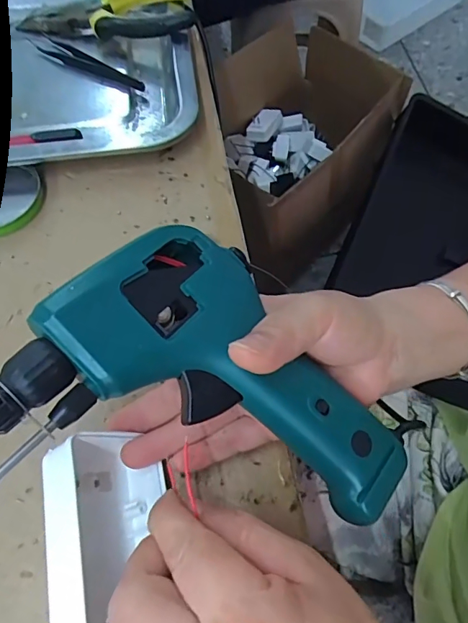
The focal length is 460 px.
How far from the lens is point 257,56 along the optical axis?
3.547 feet

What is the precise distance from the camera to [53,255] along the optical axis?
31.1cm

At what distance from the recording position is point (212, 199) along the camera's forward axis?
33.2 cm

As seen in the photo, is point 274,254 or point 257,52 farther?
point 257,52

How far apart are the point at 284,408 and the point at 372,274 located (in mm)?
961

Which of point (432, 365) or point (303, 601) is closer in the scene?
point (303, 601)

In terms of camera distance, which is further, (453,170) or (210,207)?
(453,170)

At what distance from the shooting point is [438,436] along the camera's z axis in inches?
15.51

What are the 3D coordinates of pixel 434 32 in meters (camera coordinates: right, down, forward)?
(0.744, -1.035, 1.718)

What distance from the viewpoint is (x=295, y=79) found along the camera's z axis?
1144 mm

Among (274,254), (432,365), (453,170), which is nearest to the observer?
(432,365)

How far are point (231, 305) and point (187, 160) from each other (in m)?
0.18

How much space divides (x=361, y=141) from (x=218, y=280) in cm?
82.7

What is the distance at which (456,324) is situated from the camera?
0.26 metres

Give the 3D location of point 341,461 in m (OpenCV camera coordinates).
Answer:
(0.050, 0.069, 0.213)

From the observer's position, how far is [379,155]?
1025 mm

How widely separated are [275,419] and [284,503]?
5.9 cm

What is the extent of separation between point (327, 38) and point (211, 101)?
2.414 ft

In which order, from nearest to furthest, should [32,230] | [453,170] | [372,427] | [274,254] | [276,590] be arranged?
[276,590] → [372,427] → [32,230] → [274,254] → [453,170]

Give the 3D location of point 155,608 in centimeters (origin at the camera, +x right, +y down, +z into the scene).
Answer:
(-2.6, 10.1, 15.6)

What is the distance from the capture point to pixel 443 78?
158.9 cm

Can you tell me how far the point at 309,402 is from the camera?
8.37 inches

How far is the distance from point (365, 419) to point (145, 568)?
0.386 ft
